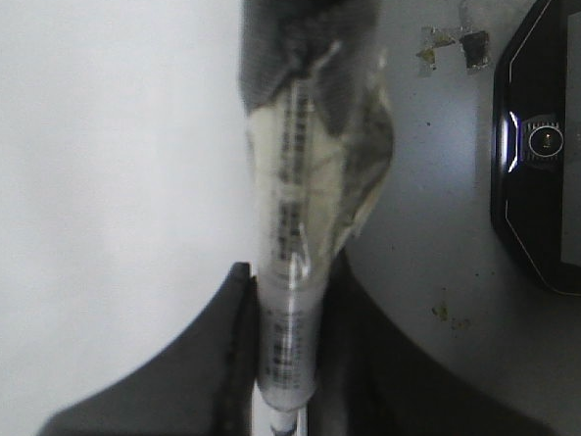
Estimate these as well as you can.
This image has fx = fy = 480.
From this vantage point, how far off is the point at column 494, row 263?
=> about 97.2 cm
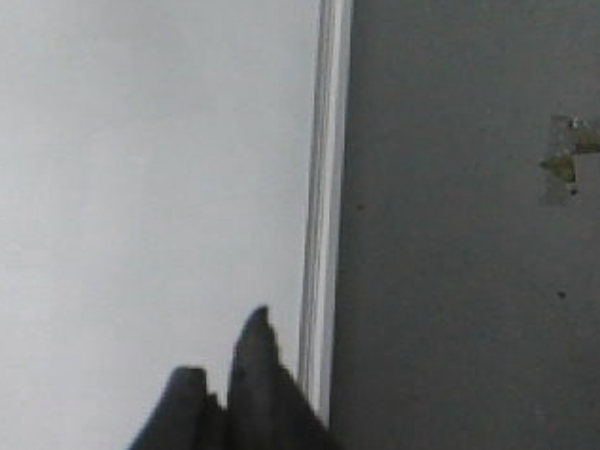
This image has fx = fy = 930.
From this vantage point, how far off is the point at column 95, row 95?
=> about 31.7 cm
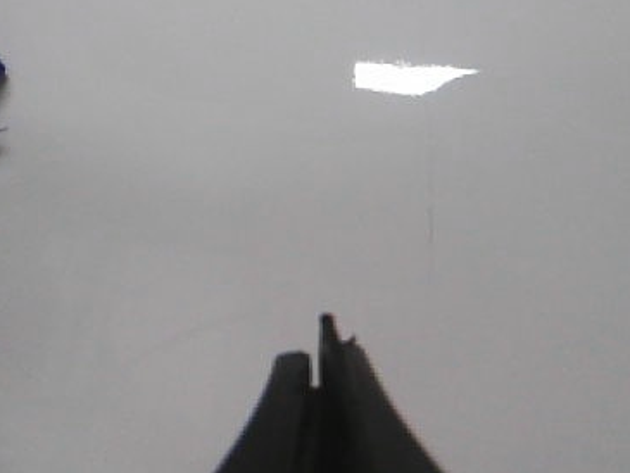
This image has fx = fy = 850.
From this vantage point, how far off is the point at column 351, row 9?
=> about 30.4 cm
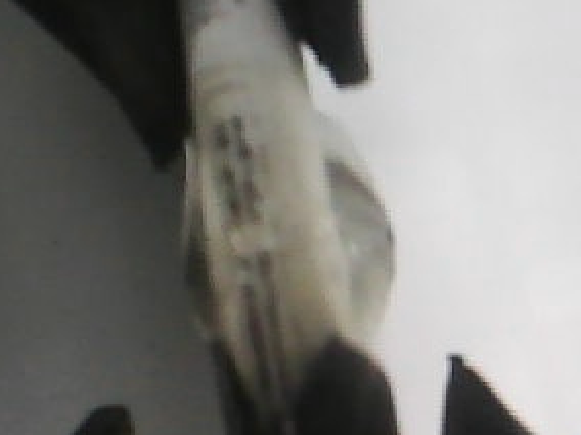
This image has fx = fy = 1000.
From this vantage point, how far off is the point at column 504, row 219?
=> about 35.0 cm
